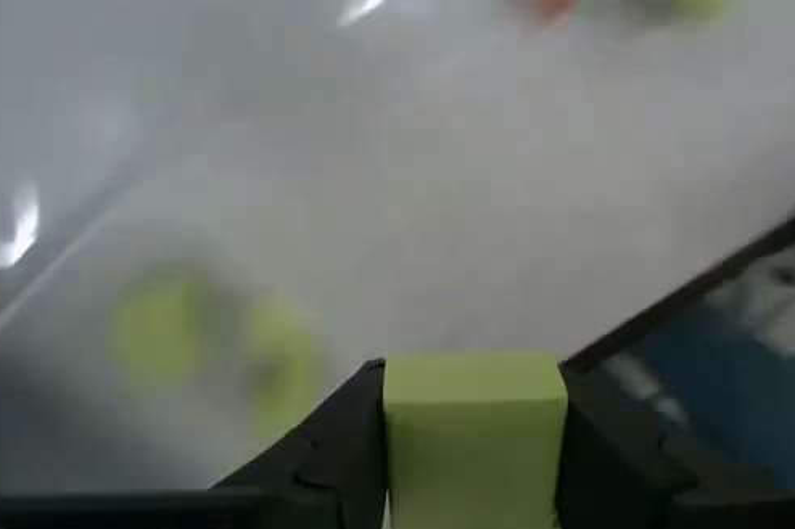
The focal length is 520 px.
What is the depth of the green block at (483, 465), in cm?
8.6
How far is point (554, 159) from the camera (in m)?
0.259
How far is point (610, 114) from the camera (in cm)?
25.5
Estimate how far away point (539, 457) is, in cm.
8.4
